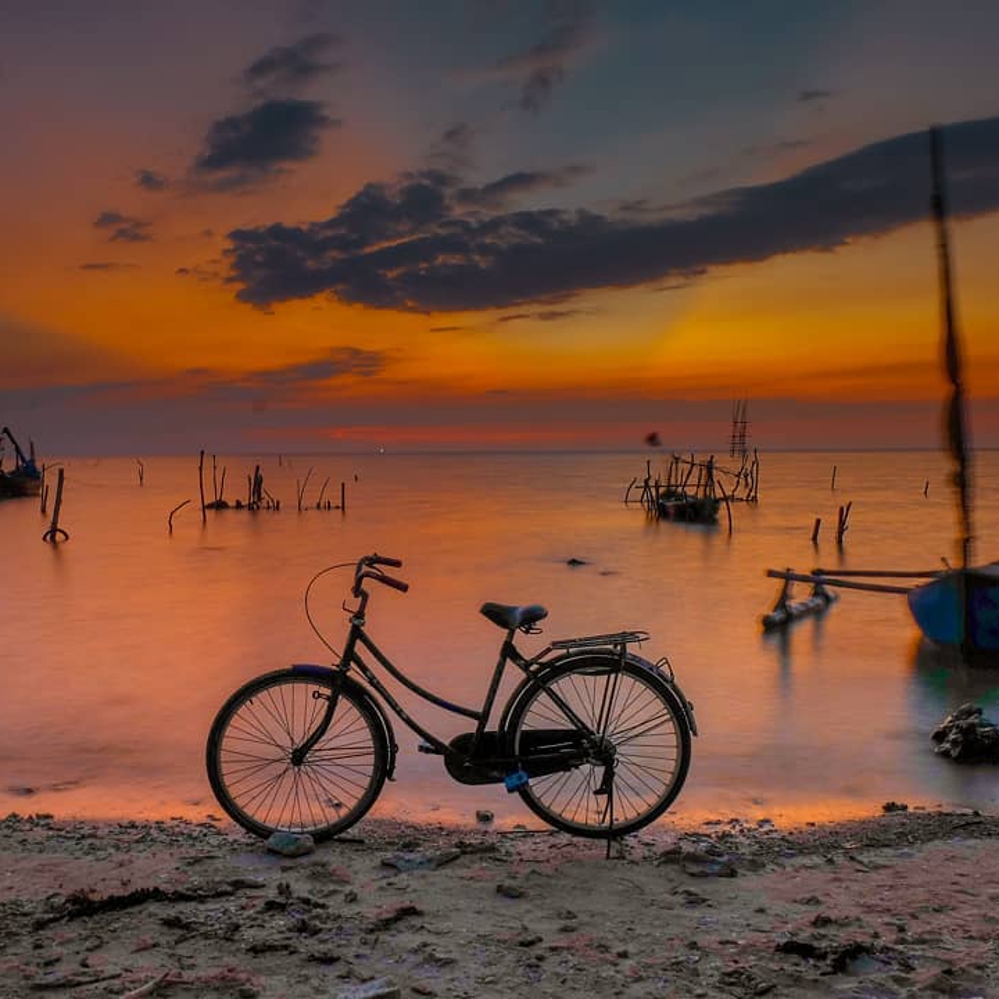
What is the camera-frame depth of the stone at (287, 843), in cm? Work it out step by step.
Opposite edges: (265, 841), (316, 847)
Real span across the view ~ 29.9 cm
Apparent span = sqrt((316 - 265)**2 + (847 - 841)**2) = 51 px
Focal length ~ 850 px
Distance from the camera = focal length * real span / apparent span = 850 * 29.9 / 51 = 498.3 cm
